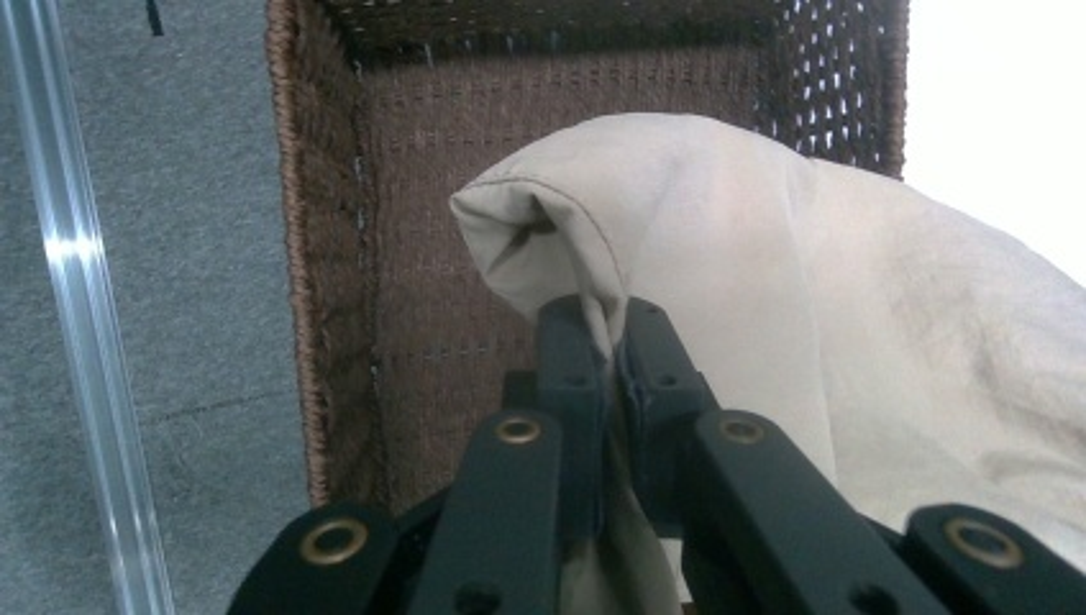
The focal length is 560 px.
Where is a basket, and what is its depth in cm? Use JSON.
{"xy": [318, 257], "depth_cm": 23.5}
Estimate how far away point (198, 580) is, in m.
1.006
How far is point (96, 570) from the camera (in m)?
0.989
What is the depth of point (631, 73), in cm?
33.4
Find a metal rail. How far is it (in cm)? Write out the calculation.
Location: (78, 319)
Edges: (61, 312), (113, 302)
Size in the image = √((113 - 61)² + (312 - 302)²) = 53 px
Physical size ≈ 8.9 cm
Distance from the camera = focal length · physical size / size in the image = 560 · 8.9 / 53 = 94.0 cm
